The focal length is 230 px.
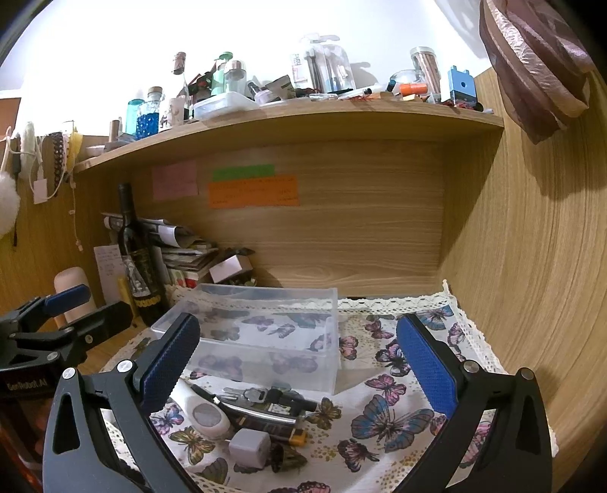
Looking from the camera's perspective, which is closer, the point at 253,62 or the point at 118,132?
the point at 118,132

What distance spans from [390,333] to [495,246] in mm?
223

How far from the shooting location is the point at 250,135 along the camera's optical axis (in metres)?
0.330

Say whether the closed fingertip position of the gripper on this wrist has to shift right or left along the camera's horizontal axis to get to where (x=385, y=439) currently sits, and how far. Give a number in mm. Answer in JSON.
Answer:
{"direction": "right", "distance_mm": 93}

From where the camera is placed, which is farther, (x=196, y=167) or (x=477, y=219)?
(x=196, y=167)

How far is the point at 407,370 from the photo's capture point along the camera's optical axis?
275 millimetres

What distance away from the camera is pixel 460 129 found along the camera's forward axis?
24.3cm

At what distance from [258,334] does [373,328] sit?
19.9 cm

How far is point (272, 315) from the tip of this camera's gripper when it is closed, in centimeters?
32.7

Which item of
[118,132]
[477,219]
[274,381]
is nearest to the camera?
[274,381]

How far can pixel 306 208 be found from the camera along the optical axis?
1.574ft

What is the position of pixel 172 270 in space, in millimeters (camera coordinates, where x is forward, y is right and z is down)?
(437, -261, 39)

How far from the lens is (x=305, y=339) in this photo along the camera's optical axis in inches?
14.46

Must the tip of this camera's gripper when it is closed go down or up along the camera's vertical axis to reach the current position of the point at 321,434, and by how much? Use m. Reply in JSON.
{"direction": "down", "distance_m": 0.162}

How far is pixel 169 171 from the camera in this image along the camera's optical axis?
49.5 centimetres

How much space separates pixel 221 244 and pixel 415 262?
0.447m

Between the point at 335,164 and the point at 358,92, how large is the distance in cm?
21.2

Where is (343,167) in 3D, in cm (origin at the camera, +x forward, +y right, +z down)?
(44.2, 9.2, -16.8)

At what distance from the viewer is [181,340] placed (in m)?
0.086

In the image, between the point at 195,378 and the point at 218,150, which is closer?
the point at 195,378

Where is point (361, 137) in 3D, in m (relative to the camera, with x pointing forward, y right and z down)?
(0.378, 0.116, -0.208)

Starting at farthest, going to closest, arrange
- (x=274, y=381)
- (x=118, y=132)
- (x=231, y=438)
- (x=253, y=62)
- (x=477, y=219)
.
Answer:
(x=253, y=62) → (x=118, y=132) → (x=477, y=219) → (x=274, y=381) → (x=231, y=438)

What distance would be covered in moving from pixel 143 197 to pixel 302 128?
18.93 inches

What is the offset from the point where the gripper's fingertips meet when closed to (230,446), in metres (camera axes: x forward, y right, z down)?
(0.026, -0.063, 0.144)

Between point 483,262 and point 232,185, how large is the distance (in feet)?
1.654

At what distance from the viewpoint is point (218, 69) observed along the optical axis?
343 mm

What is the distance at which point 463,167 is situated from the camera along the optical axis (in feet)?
1.049
